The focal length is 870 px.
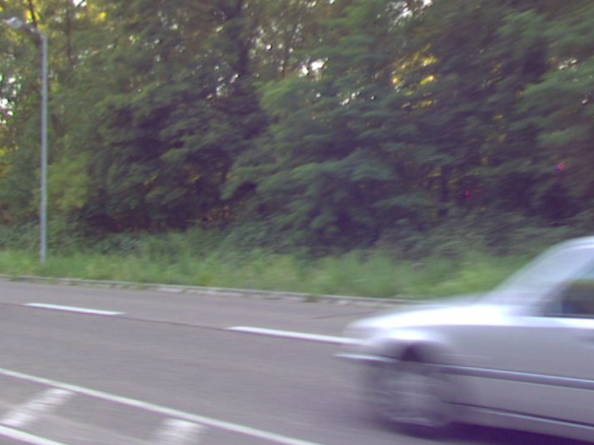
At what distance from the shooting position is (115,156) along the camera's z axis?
1281 inches

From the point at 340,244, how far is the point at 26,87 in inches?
792

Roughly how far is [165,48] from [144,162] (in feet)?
19.0

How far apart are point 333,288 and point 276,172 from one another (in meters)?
9.46

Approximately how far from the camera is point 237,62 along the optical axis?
99.1ft

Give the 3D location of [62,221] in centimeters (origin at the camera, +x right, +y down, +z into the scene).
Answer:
(-905, -5, 3433)

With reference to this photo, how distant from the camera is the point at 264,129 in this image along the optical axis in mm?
30327

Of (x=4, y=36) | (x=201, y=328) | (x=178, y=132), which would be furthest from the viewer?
(x=4, y=36)

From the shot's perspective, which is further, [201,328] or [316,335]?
[201,328]

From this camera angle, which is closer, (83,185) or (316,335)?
(316,335)

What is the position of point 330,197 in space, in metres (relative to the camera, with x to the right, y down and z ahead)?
(0.97, -0.67, 24.54)

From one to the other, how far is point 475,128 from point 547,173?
2.29 meters

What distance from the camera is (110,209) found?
32817 millimetres

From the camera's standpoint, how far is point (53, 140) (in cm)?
4297

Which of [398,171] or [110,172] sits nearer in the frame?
[398,171]

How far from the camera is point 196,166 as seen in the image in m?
29.8

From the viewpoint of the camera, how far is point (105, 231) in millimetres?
33766

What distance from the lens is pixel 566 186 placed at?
20.1 m

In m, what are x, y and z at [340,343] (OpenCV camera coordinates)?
(0.53, 1.39, 10.27)

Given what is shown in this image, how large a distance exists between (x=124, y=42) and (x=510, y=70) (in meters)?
19.3

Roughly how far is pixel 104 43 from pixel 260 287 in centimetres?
2450

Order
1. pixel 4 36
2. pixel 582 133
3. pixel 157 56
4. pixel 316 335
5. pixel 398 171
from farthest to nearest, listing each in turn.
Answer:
pixel 4 36 > pixel 157 56 > pixel 398 171 > pixel 582 133 > pixel 316 335

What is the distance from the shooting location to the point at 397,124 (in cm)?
2312
